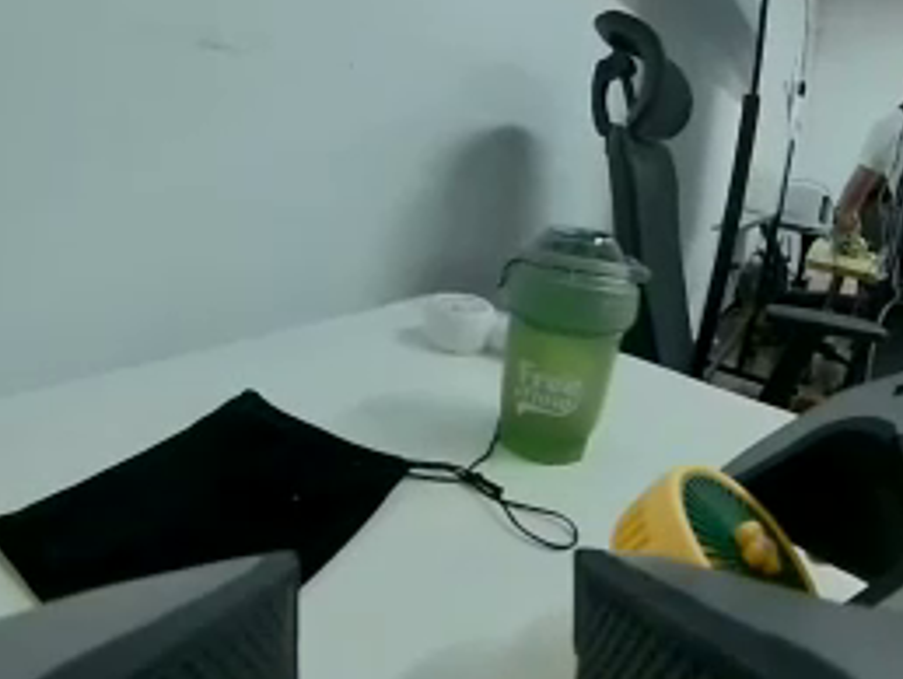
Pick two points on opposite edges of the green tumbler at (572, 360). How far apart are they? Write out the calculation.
Actual span ≈ 15.4 cm
Opposite edges: (570, 460), (576, 229)
Span in the image = sqrt((576 - 570)^2 + (460 - 229)^2) = 231 px
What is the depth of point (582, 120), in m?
1.064
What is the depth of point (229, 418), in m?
0.340
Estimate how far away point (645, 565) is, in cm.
8.6
